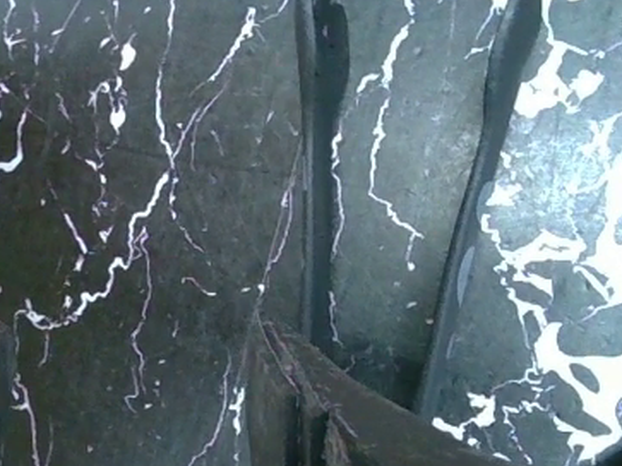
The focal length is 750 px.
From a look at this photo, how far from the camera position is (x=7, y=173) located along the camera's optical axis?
0.886 feet

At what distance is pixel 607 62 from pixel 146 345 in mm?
165

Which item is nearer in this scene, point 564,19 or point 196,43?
point 564,19

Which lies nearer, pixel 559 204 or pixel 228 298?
pixel 559 204

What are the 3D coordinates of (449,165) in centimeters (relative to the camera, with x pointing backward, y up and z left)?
(-23.3, 2.0, -3.9)

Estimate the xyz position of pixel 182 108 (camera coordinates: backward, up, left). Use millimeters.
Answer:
(-254, 43, 45)

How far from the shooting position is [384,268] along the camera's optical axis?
0.778 feet

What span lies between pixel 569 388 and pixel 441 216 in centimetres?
6.0

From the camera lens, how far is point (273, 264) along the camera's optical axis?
24.5 centimetres

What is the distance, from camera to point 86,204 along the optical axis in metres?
0.262

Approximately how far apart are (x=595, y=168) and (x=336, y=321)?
85 millimetres

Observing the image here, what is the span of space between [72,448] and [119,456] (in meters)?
0.019

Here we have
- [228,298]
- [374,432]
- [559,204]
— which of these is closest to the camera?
[374,432]

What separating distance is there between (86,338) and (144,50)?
0.346 ft

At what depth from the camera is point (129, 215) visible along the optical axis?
0.258 metres

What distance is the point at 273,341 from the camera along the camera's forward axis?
12.8 cm

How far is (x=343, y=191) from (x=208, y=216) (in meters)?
0.046

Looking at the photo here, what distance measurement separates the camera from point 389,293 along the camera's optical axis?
0.236 metres

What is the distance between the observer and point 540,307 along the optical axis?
0.227 metres

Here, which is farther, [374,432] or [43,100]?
[43,100]

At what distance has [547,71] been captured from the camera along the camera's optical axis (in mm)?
228

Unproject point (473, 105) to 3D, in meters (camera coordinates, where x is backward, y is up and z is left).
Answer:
(-0.232, 0.037, -0.046)

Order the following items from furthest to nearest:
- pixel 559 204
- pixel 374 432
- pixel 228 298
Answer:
pixel 228 298 > pixel 559 204 > pixel 374 432
